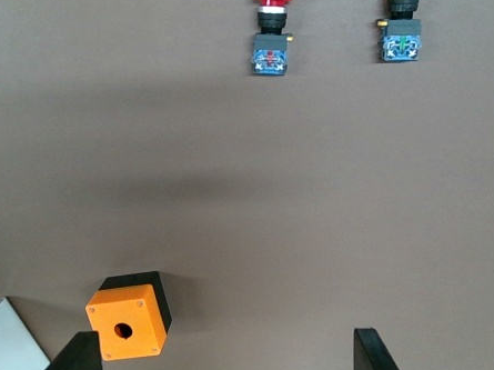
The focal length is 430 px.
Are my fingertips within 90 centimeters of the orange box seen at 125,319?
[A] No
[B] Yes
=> [B]
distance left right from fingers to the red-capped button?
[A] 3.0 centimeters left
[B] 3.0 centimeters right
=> [B]
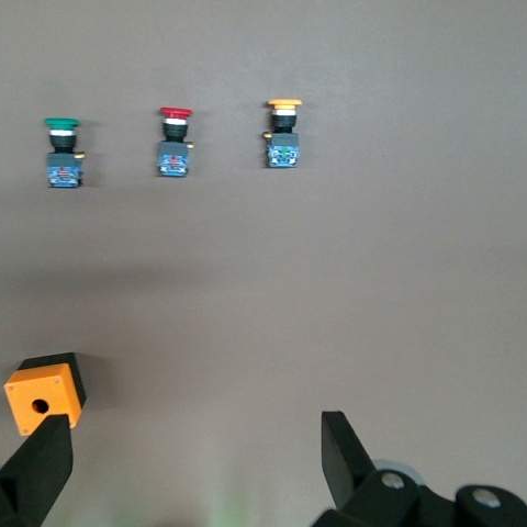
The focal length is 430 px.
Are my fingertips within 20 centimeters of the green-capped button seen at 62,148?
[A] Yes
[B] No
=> [B]
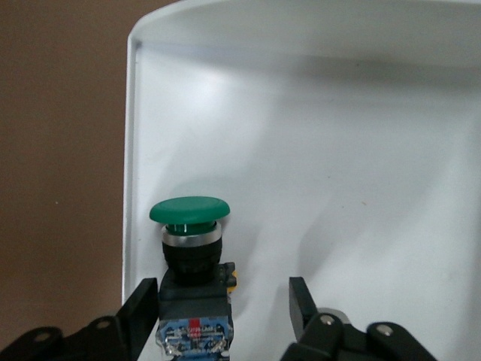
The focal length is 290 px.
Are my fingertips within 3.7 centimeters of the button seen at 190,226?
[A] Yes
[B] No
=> [B]
